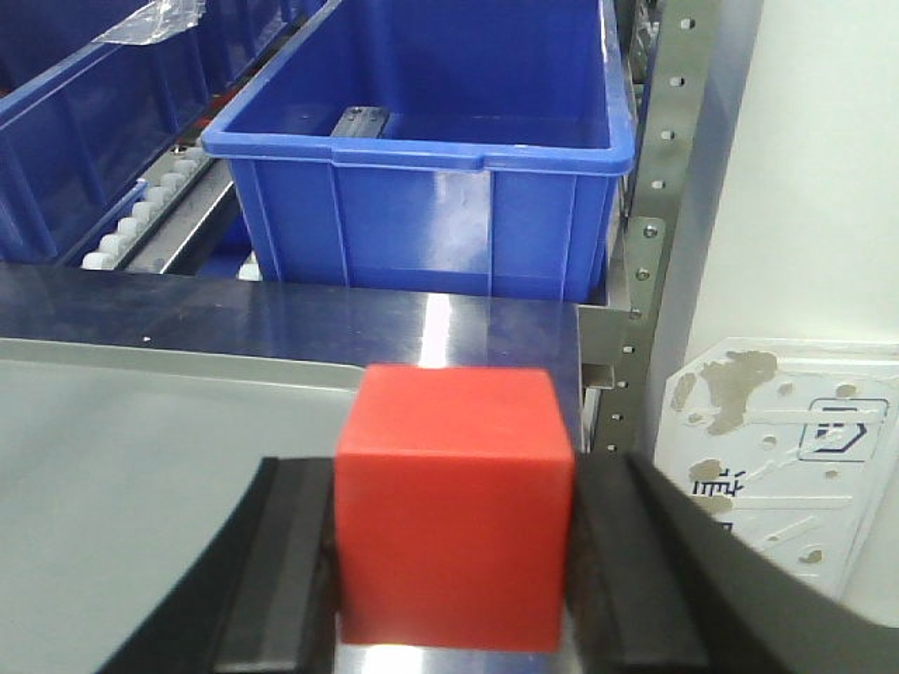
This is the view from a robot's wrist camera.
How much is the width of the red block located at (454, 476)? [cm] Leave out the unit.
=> 3.4
